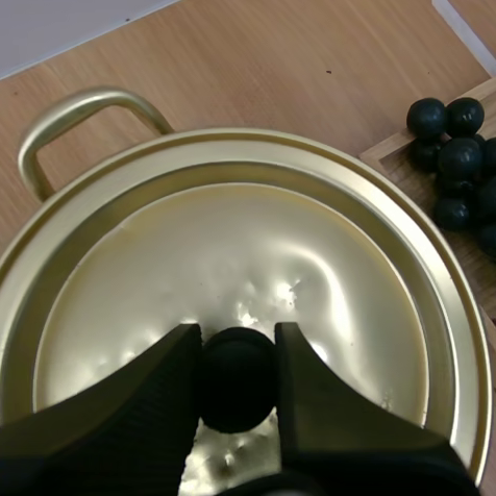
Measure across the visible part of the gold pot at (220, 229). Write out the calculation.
Actual size: about 16.6 cm
Opposite edges: (0, 261), (474, 299)
Apparent size = sqrt((474 - 0)^2 + (299 - 261)^2) = 476 px
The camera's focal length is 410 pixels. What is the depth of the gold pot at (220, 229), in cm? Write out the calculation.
Distance = focal length * actual size / apparent size = 410 * 16.6 / 476 = 14.3 cm
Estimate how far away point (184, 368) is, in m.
0.11
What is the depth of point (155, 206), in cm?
14.9
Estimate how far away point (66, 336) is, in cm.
13.7
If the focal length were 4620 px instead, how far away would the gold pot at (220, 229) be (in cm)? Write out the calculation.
Distance = focal length * actual size / apparent size = 4620 * 16.6 / 476 = 161.1 cm
